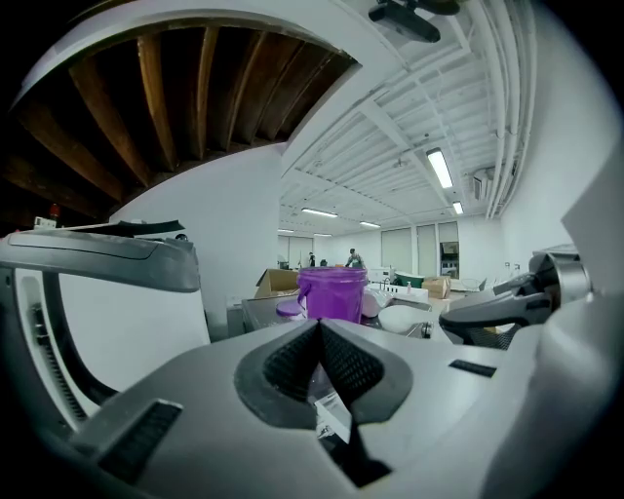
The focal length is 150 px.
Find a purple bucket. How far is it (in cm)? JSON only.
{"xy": [332, 291], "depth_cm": 27.5}
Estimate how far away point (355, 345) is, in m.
0.067
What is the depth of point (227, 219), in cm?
134.8
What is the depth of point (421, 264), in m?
4.666
